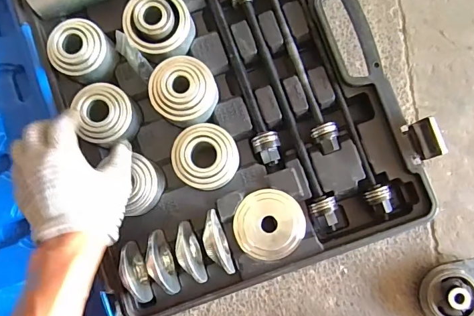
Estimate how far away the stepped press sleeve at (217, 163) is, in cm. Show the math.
Endpoints: (170, 156), (239, 156)
Real span: about 8.3 cm
Span in the image = 239 - 170 = 69 px
Focal length: about 390 px
Distance = focal length * real span / span in the image = 390 * 8.3 / 69 = 46.9 cm
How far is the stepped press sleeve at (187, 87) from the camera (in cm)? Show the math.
Endpoints: (147, 91), (218, 91)
Real span: about 8.7 cm
Span in the image = 218 - 147 = 71 px
Distance = focal length * real span / span in the image = 390 * 8.7 / 71 = 47.8 cm
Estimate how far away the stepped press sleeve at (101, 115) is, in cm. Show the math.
Endpoints: (70, 107), (138, 107)
Real span: about 8.3 cm
Span in the image = 138 - 70 = 68 px
Distance = focal length * real span / span in the image = 390 * 8.3 / 68 = 47.6 cm
